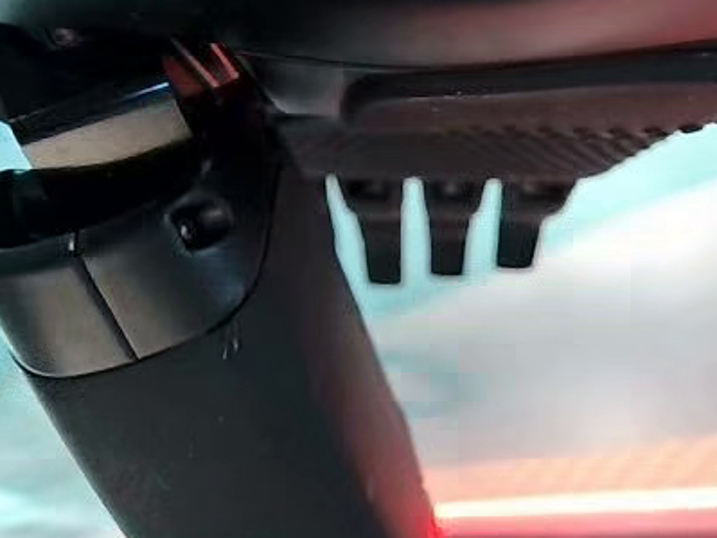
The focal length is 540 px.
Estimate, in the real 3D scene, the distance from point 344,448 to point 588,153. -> roughly 4.6 cm
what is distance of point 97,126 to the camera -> roughly 5.0 cm
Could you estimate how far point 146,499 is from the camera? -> roughly 6.3 cm
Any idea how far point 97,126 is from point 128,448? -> roughly 3.5 cm
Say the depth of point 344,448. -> roughly 6.6 cm
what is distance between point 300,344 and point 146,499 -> roughly 2.6 cm
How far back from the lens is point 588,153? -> roughly 6.2 cm
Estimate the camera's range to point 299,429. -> roughly 6.4 cm
